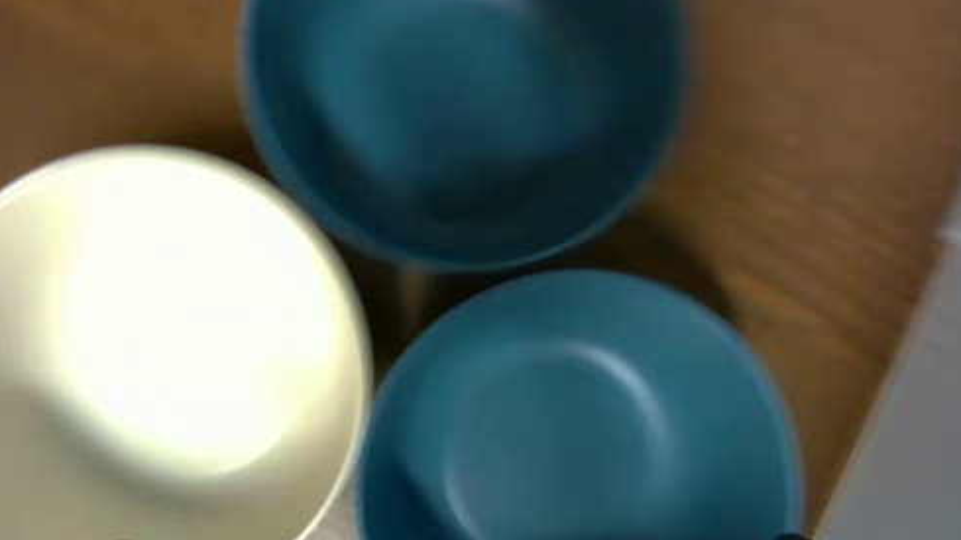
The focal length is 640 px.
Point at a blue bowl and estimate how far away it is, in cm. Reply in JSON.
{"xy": [580, 476], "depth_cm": 30.3}
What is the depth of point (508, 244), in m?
0.30
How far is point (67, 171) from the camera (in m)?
0.23
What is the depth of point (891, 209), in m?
0.31
